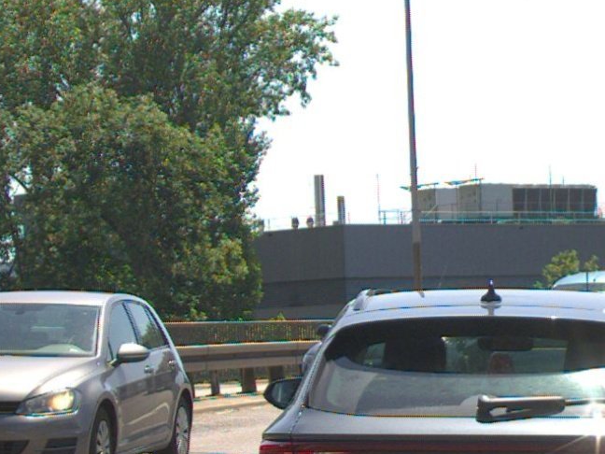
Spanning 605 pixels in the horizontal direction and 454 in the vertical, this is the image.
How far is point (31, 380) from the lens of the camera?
22.9 meters

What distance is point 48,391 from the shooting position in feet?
75.6

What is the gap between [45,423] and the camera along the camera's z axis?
22.8 meters

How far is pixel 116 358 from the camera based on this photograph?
23636 millimetres

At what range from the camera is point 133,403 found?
23.3 metres
